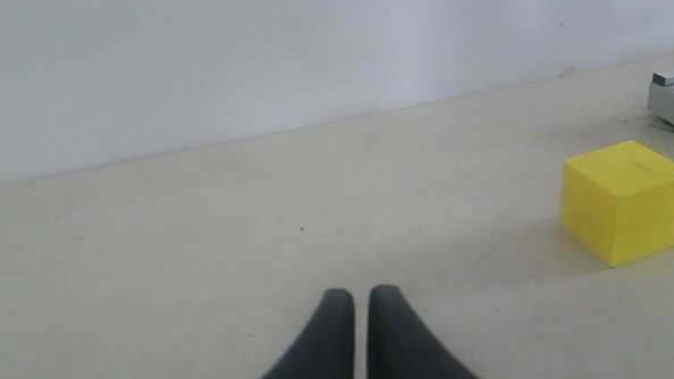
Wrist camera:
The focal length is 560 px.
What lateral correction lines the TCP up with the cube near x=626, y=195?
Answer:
17.4 centimetres to the right
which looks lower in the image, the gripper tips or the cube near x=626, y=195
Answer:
the gripper tips
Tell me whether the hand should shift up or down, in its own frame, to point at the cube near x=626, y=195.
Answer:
down
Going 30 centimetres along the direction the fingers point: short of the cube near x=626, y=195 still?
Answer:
no
